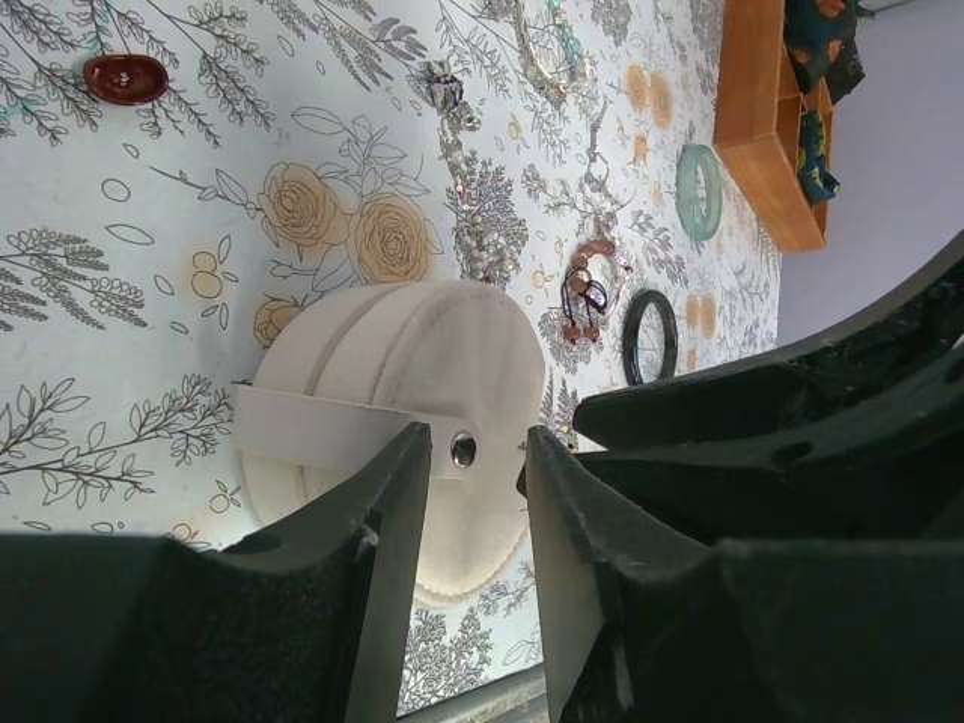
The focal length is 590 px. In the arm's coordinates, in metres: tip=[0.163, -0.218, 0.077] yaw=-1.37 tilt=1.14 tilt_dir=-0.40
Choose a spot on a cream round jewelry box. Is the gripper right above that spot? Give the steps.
Cream round jewelry box: pixel (372, 360)
Where the gripper would land: (443, 439)
Offset right in the image ≈ -0.013 m
Offset up in the image ≈ 0.021 m
Image right, in the arm's axes = (cos(yaw), sin(yaw)) = (cos(-1.37), sin(-1.37)) = (0.199, -0.980)
Image up, in the arm's axes = (-sin(yaw), cos(yaw)) = (0.980, 0.199)
Move = offset right × image right + offset up × image up = -0.013 × (0.199, -0.980) + 0.021 × (0.980, 0.199) = (0.018, 0.017) m
Goal = tip + move = (0.163, -0.218) + (0.018, 0.017) = (0.181, -0.201) m
Length of the move = √(0.018² + 0.017²) = 0.025 m
Lined up (within 0.02 m)? 0.025 ≥ 0.02, so no
